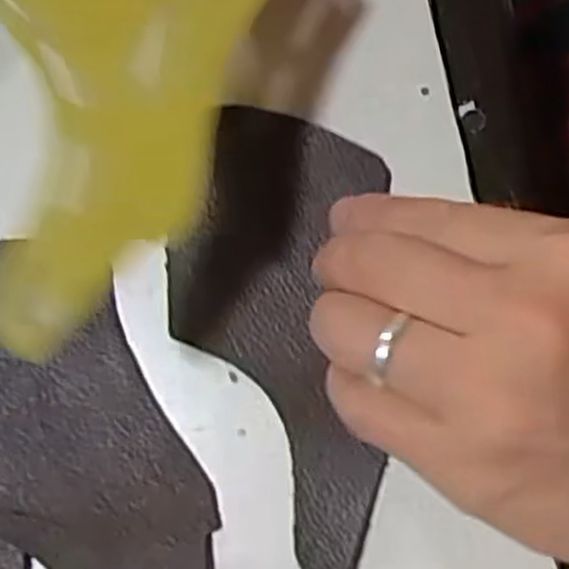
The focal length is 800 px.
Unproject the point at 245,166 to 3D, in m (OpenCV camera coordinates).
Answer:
(-0.012, -0.038, 0.261)

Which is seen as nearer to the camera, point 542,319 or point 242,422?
point 542,319

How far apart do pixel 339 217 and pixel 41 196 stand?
3.60 inches

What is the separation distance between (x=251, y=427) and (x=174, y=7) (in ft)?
0.41

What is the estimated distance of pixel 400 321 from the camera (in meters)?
0.20

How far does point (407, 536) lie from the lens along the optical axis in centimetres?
24.5

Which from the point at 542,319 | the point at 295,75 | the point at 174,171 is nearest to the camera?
the point at 542,319

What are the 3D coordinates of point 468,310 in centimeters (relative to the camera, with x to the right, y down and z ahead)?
(4.4, 0.6, 19.1)

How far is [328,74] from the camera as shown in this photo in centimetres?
26.9

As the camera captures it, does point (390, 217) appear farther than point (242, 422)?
No

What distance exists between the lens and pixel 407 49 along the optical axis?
26.9cm

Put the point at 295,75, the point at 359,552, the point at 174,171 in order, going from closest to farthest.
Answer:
the point at 174,171 → the point at 359,552 → the point at 295,75

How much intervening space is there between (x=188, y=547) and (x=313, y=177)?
12.1 centimetres

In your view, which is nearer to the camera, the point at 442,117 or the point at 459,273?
the point at 459,273

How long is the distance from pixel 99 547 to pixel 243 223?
0.11 meters

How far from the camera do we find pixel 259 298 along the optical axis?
260 mm

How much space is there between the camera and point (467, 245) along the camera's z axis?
205 millimetres

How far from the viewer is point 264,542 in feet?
0.82

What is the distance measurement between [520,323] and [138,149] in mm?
105

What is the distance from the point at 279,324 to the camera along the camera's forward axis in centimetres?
25.9

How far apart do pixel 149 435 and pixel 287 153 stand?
3.91 inches

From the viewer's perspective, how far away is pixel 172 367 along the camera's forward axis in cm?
25.8

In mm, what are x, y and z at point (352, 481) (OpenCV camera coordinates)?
(21, 60, 247)
